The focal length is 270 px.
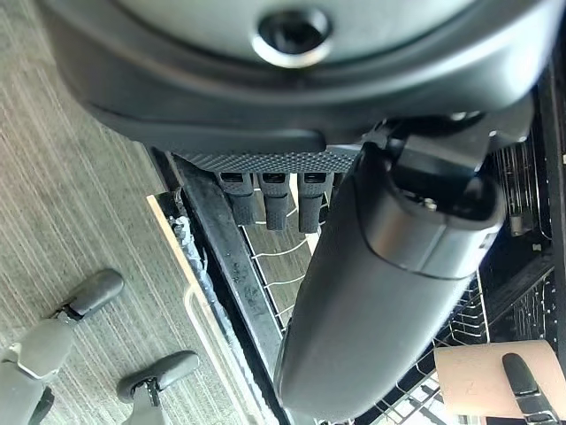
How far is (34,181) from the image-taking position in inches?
21.18

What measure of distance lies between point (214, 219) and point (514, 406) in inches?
13.85

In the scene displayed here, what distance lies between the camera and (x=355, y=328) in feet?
0.20

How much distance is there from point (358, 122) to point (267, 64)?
2.0 centimetres

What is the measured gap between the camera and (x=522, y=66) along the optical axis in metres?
0.04

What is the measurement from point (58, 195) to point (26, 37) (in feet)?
1.01

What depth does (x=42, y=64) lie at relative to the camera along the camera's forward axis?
1.707 ft

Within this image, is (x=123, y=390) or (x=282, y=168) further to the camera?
(x=123, y=390)

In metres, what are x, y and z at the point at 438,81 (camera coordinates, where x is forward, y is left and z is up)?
(0.045, -0.024, 0.024)

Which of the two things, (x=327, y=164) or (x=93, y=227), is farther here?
(x=93, y=227)

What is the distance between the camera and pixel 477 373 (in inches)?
11.35

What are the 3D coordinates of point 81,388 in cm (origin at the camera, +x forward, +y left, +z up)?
(61.7, 49.2, -38.2)

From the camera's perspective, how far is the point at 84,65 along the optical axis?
49 mm

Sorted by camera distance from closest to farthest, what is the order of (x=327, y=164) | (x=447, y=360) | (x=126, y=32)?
1. (x=126, y=32)
2. (x=327, y=164)
3. (x=447, y=360)

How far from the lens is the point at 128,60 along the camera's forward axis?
46 millimetres

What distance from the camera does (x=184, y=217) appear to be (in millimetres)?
124

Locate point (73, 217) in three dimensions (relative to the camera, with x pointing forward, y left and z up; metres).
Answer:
(0.572, 0.470, 0.012)

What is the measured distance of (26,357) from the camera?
0.39m

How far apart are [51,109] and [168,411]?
75.7cm

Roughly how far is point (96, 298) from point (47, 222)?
7.37 inches

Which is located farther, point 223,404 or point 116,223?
point 223,404

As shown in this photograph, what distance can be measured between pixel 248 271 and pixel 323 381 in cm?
8.4

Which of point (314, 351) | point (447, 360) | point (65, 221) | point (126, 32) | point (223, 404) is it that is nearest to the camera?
point (126, 32)
